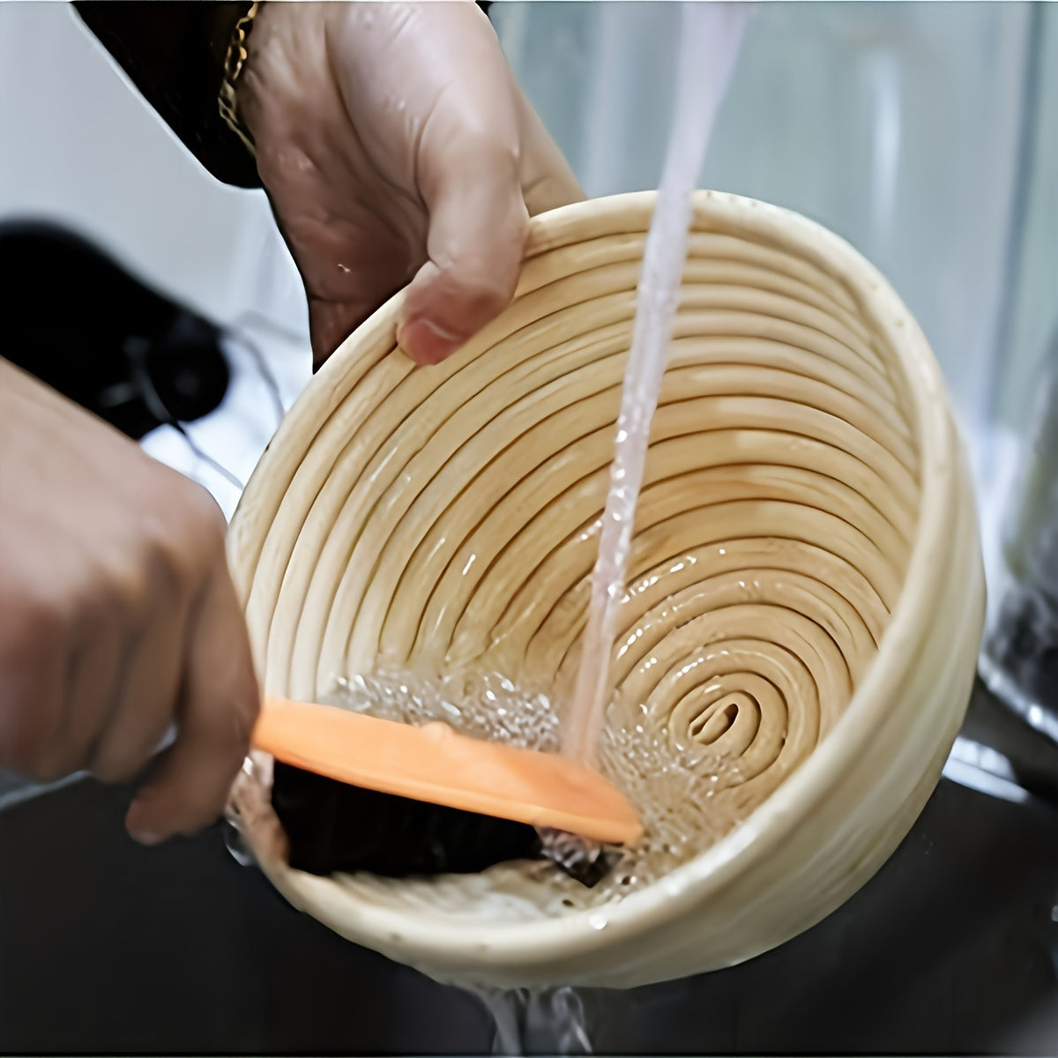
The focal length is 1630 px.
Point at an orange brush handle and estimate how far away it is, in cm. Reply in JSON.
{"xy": [446, 771], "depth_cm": 42.4}
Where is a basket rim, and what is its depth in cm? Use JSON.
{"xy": [860, 703], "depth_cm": 35.1}
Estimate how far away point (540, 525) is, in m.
0.53
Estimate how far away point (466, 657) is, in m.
0.52
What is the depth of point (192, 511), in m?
0.35
